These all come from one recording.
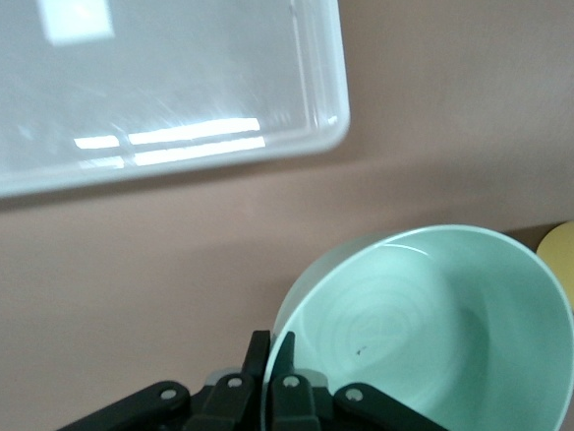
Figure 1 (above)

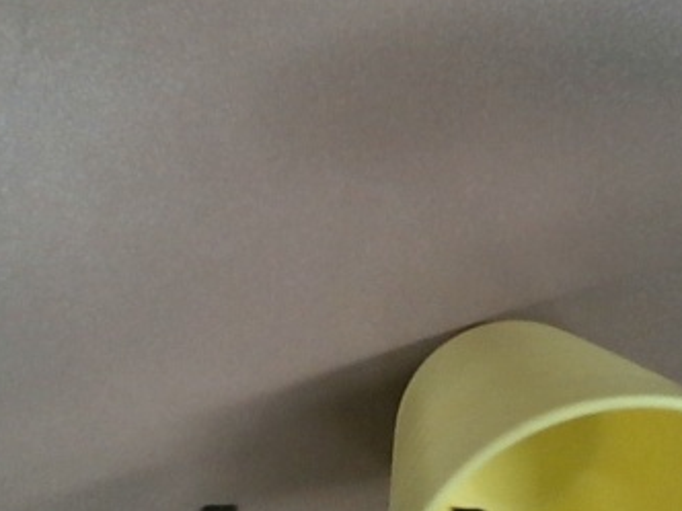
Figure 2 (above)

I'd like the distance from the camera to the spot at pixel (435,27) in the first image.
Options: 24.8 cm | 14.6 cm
24.8 cm
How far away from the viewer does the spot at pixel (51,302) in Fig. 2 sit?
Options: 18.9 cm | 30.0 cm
18.9 cm
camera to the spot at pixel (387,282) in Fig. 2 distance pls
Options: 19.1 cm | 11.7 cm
19.1 cm
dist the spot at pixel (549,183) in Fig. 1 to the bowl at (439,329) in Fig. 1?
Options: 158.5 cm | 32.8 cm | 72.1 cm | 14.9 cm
14.9 cm
